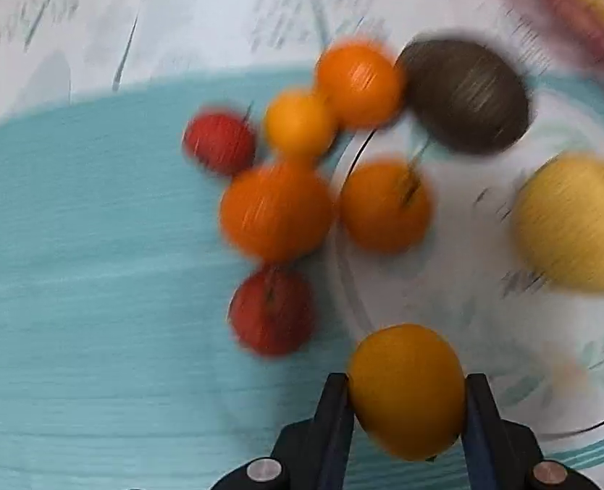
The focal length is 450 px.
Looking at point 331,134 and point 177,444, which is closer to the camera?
point 177,444

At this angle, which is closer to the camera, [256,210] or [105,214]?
[256,210]

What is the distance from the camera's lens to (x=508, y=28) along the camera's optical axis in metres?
0.256

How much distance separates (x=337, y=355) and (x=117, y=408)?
99mm

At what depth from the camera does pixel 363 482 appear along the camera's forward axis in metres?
0.156

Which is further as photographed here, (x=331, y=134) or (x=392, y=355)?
(x=331, y=134)

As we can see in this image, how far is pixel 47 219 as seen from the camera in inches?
8.22

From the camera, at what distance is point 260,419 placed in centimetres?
16.8

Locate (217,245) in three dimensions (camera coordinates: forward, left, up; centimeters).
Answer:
(19.8, 3.8, 0.0)

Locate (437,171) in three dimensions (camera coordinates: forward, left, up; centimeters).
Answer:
(20.9, -6.5, 3.7)

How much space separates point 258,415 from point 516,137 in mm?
163

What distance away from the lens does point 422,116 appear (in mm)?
190

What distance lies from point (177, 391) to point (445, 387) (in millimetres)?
118

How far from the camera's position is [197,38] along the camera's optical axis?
0.832 ft

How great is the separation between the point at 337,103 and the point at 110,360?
5.95 inches

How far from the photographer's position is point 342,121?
0.200m

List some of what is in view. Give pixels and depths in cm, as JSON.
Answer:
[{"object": "small orange", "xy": [408, 389], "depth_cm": 9.8}, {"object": "bench", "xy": [39, 248], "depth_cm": 20.3}, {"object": "dark avocado", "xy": [466, 95], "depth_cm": 17.3}, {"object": "yellow pear", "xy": [594, 221], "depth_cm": 13.8}]

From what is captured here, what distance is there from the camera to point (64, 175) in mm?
219
